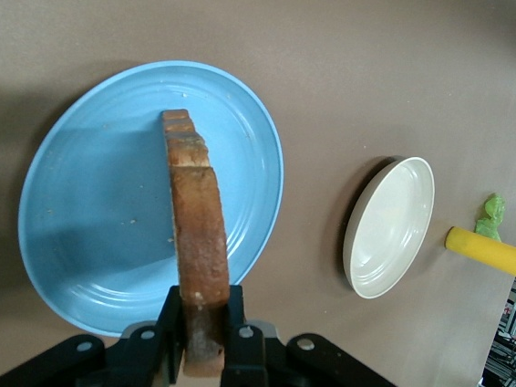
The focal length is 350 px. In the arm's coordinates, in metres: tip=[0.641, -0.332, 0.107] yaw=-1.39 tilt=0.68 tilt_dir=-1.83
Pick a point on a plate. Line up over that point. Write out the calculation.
Plate: at (97, 203)
Spot straight below the gripper: (122, 221)
Gap right in the image: about -0.015 m
Gap up in the image: about 0.018 m
Image right, in the arm's axes = (cos(yaw), sin(yaw)) = (cos(-1.39), sin(-1.39)) = (0.180, -0.984)
Image up, in the arm's axes = (-sin(yaw), cos(yaw)) = (0.984, 0.180)
Move = gap right * image right + gap up * image up = -0.015 * (0.180, -0.984) + 0.018 * (0.984, 0.180) = (0.015, 0.018) m
New position = tip + move = (0.641, -0.332) + (0.015, 0.018) = (0.656, -0.314) m
Length of the move = sqrt(0.015^2 + 0.018^2) = 0.023 m
Lined up to begin with (within 0.02 m)? 0.023 >= 0.02, so no
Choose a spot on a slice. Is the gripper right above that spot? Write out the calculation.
Slice: at (197, 214)
Spot straight below the gripper: (122, 221)
Gap right in the image: about -0.009 m (measured in the arm's xy plane; from this camera angle, the point appears right of the landing spot)
Gap up in the image: about 0.056 m
Image right, in the arm's axes = (cos(yaw), sin(yaw)) = (cos(-1.39), sin(-1.39)) = (0.180, -0.984)
Image up, in the arm's axes = (-sin(yaw), cos(yaw)) = (0.984, 0.180)
Move = gap right * image right + gap up * image up = -0.009 * (0.180, -0.984) + 0.056 * (0.984, 0.180) = (0.053, 0.019) m
New position = tip + move = (0.641, -0.332) + (0.053, 0.019) = (0.694, -0.313) m
Length of the move = sqrt(0.053^2 + 0.019^2) = 0.056 m
Lined up (within 0.02 m)? 0.056 >= 0.02, so no
